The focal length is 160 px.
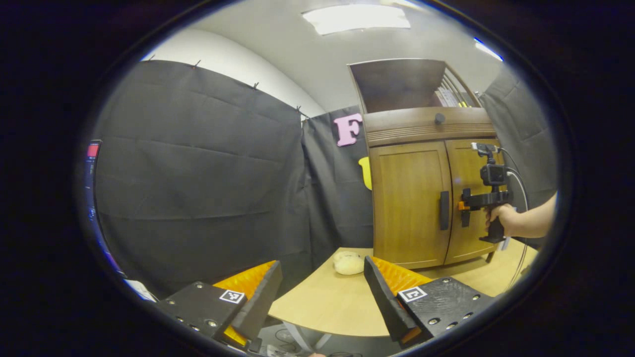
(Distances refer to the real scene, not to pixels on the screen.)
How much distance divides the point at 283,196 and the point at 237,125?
0.720m

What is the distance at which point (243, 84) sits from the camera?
0.945 meters

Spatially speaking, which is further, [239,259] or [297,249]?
[297,249]

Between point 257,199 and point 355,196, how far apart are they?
824 millimetres

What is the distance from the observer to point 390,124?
1.669ft

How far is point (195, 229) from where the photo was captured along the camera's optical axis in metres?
0.611

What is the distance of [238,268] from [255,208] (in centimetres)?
48.0

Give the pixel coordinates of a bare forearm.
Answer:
(533, 223)

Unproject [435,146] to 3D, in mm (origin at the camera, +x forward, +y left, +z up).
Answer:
(427, -410, 139)

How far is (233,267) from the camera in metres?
0.739

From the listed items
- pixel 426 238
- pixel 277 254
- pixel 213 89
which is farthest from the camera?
pixel 277 254

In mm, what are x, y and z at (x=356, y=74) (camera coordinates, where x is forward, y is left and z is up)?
(711, -231, 715)

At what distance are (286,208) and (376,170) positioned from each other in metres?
0.919

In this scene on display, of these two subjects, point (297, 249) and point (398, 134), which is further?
point (297, 249)

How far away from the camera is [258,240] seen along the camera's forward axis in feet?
3.132

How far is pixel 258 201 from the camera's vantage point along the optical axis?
1.032 m

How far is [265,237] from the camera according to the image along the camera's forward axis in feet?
3.326

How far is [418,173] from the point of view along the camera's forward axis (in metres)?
0.460
